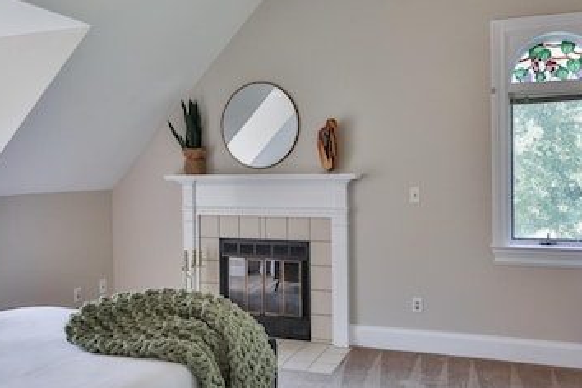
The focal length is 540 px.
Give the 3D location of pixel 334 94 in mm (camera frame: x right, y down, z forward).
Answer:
(337, -757, 4053)

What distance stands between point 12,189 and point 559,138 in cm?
387

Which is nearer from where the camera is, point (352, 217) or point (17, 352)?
point (17, 352)

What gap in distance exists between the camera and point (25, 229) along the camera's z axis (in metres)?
4.20

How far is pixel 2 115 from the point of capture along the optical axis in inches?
143

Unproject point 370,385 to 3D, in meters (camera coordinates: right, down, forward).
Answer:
(0.50, 1.17, 3.33)

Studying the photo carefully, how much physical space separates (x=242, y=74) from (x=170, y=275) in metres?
1.83

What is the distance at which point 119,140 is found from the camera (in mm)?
4438

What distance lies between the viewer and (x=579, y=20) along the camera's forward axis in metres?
3.32

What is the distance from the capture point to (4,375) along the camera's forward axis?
1.94 metres

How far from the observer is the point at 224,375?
2.16 m

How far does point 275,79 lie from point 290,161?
2.17 feet

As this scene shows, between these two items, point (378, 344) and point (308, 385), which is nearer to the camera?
point (308, 385)

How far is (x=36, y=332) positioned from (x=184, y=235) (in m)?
2.21

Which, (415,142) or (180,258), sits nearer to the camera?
(415,142)

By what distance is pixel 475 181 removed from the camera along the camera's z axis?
366cm

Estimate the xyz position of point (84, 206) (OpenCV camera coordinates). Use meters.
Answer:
(-1.73, 0.10, 4.69)

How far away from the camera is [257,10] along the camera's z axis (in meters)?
4.26

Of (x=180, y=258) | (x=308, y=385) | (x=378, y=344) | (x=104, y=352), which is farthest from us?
(x=180, y=258)

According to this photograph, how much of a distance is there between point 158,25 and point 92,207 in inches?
72.5

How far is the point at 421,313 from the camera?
387 cm

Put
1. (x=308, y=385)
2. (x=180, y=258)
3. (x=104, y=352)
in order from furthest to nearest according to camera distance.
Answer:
(x=180, y=258) → (x=308, y=385) → (x=104, y=352)

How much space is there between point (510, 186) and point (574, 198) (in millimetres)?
419
